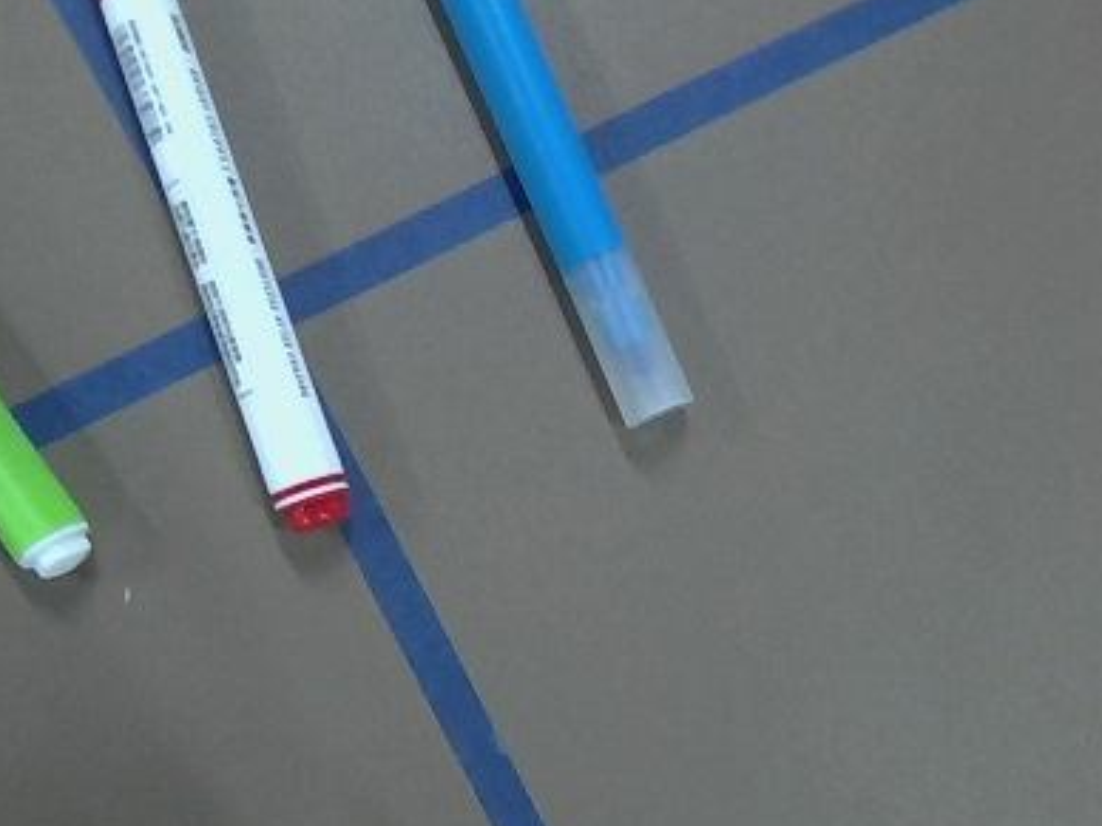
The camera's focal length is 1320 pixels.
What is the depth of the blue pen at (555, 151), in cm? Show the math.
Real size ≈ 1.5 cm
Edges: (516, 168), (581, 140)
Size in pixels = √((581 - 516)² + (168 - 140)²) = 71 px
Distance = focal length × real size / size in pixels = 1320 × 1.5 / 71 = 27.9 cm
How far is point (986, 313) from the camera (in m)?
0.29
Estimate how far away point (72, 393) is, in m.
0.27
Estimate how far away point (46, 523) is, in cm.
26.0
